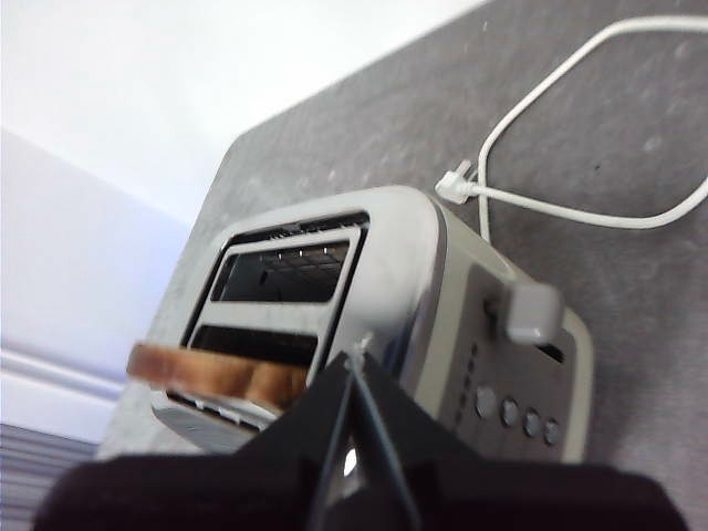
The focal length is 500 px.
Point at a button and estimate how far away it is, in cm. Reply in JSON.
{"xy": [485, 406], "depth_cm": 23.2}
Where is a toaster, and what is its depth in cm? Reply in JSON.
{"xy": [374, 271], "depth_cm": 23.8}
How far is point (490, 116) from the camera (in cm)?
51.1
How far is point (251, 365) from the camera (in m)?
0.249
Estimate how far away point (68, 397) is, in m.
1.360
